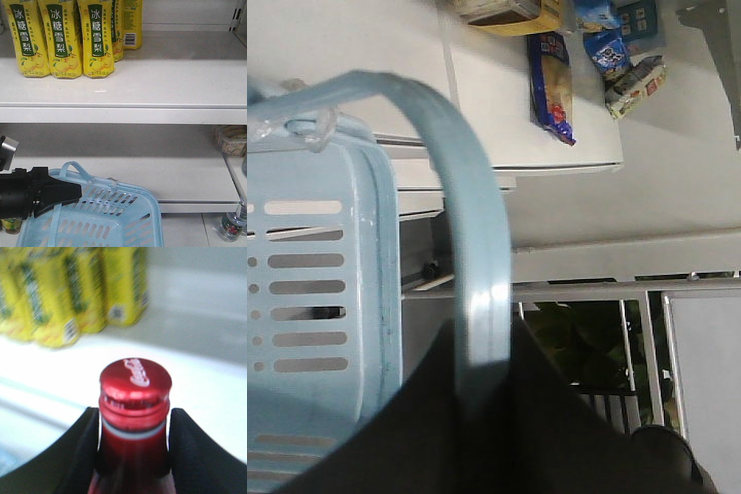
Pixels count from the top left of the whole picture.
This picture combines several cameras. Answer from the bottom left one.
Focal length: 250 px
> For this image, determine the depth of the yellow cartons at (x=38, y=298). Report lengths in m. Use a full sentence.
The camera is separated from the yellow cartons at (x=38, y=298) by 0.356 meters.
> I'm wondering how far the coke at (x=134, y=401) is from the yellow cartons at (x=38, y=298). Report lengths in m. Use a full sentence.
Measured in 3D, the distance from the yellow cartons at (x=38, y=298) to the coke at (x=134, y=401) is 0.311 meters.
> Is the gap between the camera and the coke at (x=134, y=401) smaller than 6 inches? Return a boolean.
True
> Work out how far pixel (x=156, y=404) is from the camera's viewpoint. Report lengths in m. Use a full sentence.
The depth of pixel (x=156, y=404) is 0.093 meters.
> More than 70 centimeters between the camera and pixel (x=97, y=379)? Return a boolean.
False
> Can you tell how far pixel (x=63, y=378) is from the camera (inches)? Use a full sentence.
Looking through the camera, pixel (x=63, y=378) is about 14.0 inches away.
